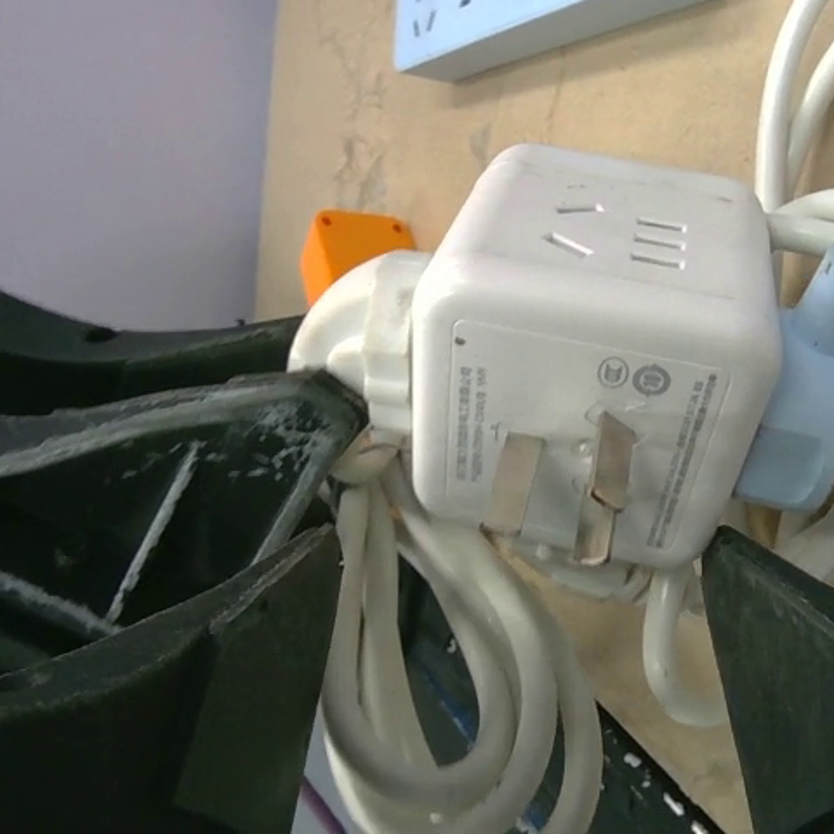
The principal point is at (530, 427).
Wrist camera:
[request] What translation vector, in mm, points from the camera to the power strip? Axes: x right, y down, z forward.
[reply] [-27, -149, 285]
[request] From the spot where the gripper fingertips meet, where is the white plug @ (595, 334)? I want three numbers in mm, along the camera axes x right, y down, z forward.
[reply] [11, -39, -42]
